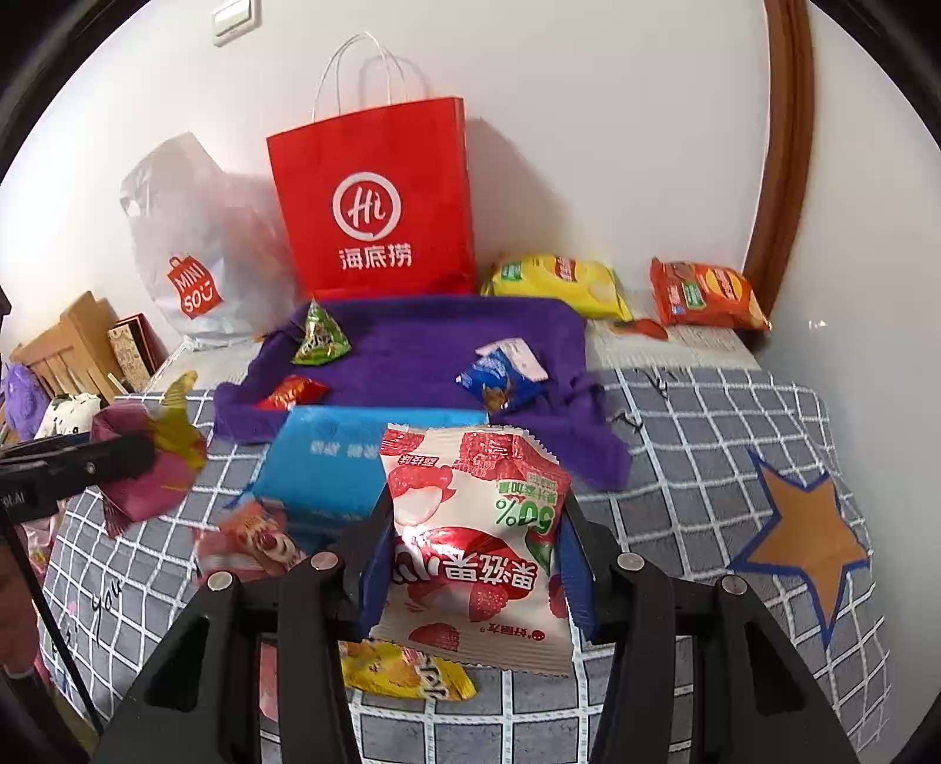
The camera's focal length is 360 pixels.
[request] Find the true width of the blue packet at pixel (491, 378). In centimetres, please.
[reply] 5.8 centimeters
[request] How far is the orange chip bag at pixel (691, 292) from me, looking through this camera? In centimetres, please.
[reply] 42.2 centimeters
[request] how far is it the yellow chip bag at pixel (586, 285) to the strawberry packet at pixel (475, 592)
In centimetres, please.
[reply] 42.1 centimeters
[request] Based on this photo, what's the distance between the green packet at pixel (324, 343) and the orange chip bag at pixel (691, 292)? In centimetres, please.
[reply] 47.4 centimeters
